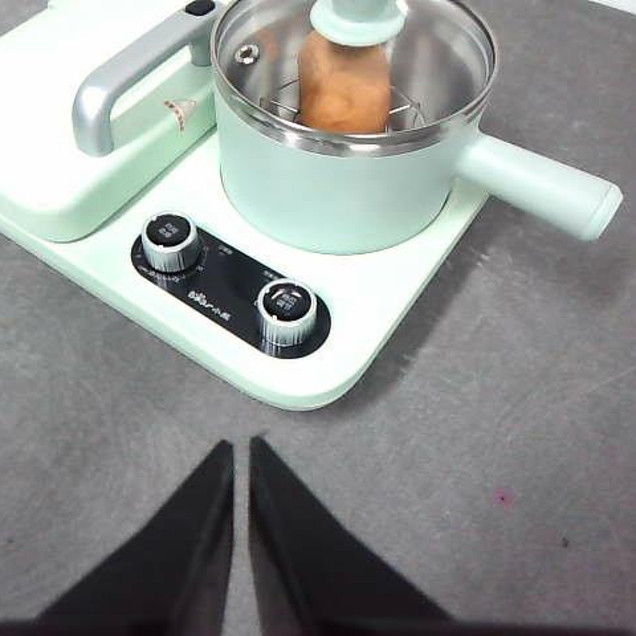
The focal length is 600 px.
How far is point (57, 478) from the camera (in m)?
0.348
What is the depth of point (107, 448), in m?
0.358
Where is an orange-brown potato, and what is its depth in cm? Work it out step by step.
Location: (343, 80)
Edge pixels: (300, 82), (390, 82)
Size in the image = 390 - 300 = 90 px
Physical size ≈ 5.2 cm
Distance = focal length × physical size / size in the image = 600 × 5.2 / 90 = 34.7 cm
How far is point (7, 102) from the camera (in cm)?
39.7
